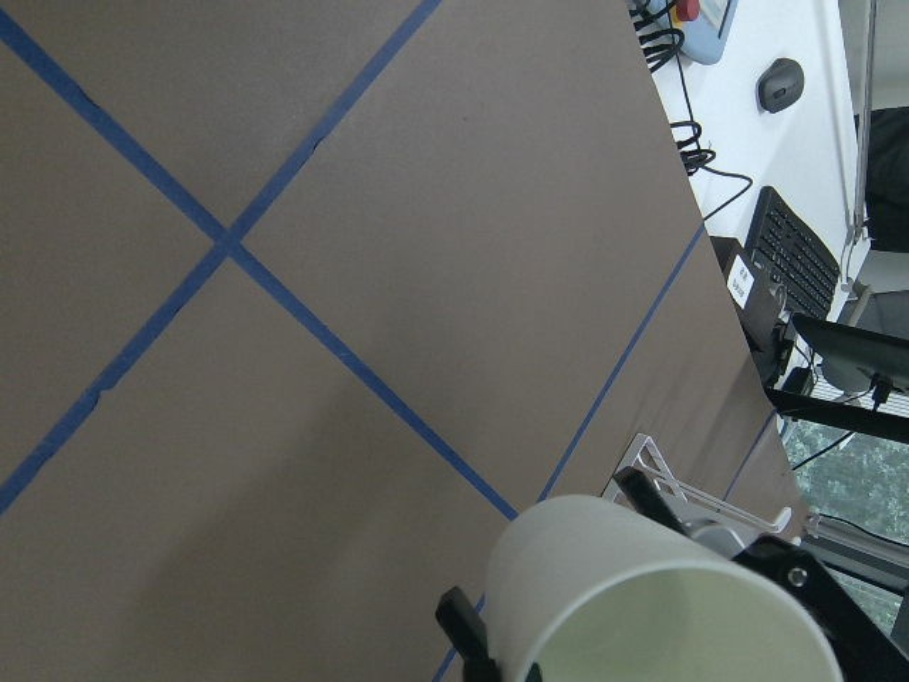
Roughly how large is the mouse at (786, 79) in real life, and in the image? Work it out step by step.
Real size ≈ 9.0 cm
Opposite edges: (761, 105), (800, 65)
Size in pixels = √((800 - 761)² + (105 - 65)²) = 56 px
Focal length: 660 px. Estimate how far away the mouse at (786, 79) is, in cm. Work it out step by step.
Distance from the camera = focal length · real size / size in pixels = 660 · 9.0 / 56 = 106.1 cm
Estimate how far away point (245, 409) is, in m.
0.398
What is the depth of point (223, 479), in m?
0.397
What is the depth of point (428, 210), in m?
0.467
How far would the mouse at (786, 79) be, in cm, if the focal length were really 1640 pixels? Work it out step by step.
Distance from the camera = focal length · real size / size in pixels = 1640 · 9.0 / 56 = 263.6 cm
